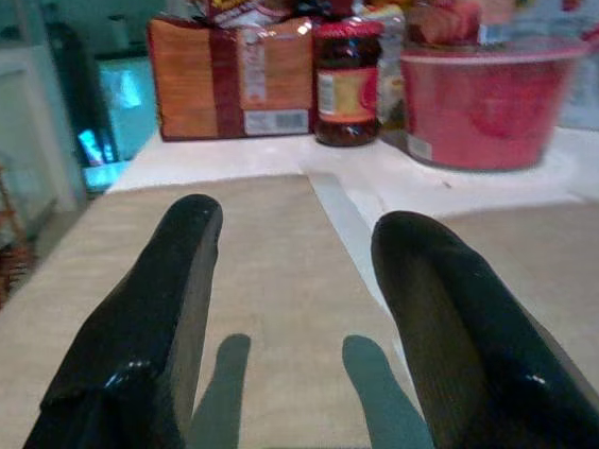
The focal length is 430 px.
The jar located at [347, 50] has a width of 0.054 meters.
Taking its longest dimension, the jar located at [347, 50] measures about 0.110 meters.
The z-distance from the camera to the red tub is 0.297 meters.
